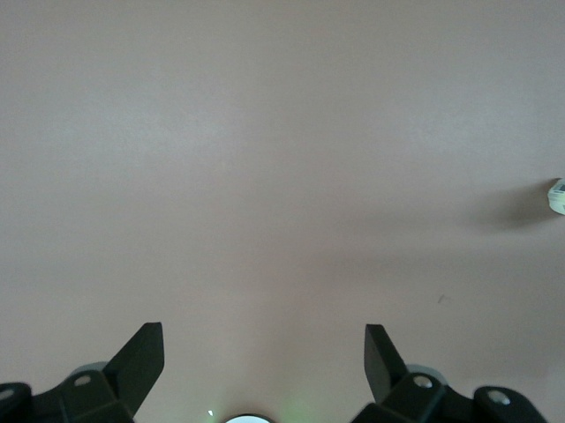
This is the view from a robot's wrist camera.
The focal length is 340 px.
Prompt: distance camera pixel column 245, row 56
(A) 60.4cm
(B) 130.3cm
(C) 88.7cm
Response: (A)

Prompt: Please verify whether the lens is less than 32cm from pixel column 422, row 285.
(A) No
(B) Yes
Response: (A)

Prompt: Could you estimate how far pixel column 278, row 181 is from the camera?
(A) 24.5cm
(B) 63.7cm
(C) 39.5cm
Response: (B)

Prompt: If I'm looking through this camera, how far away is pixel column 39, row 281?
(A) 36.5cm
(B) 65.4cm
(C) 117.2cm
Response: (B)

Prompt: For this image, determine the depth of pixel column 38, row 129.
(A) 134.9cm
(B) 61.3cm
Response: (B)

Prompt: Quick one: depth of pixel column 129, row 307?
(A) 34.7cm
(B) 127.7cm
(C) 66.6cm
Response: (C)

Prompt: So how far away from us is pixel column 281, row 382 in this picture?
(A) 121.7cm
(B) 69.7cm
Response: (B)

